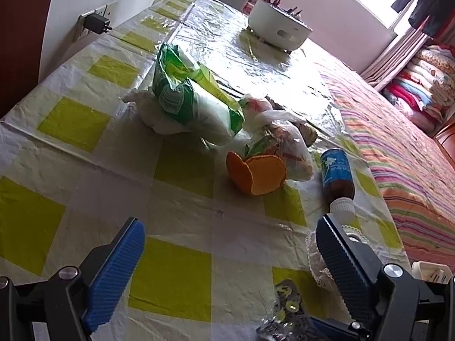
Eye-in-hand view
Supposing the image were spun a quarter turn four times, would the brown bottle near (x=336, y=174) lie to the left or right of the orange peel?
right
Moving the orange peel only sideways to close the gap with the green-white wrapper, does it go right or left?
left
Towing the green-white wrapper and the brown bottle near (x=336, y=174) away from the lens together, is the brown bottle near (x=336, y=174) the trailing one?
no
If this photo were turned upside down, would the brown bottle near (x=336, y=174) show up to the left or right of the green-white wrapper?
left
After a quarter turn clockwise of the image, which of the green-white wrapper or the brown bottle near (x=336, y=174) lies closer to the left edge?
the brown bottle
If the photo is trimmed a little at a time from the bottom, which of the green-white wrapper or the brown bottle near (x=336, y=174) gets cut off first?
the brown bottle
